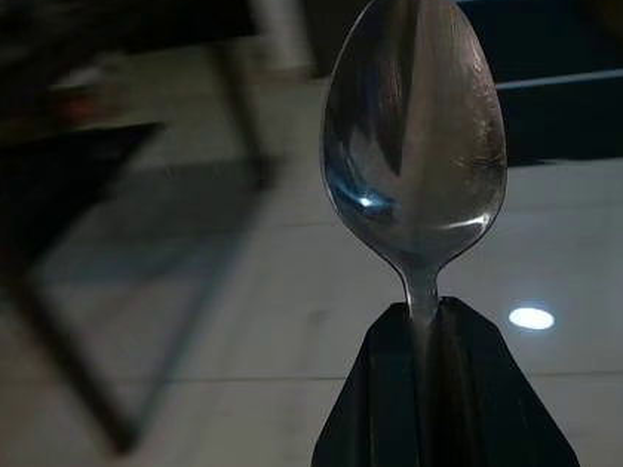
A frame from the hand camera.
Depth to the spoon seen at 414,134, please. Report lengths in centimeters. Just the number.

11.5

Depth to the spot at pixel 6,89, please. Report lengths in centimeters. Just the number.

93.4

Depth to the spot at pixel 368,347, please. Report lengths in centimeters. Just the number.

9.3

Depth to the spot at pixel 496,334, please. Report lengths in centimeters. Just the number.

9.3

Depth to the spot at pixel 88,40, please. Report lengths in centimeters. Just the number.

106.7

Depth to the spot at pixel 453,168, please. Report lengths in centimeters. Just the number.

11.4

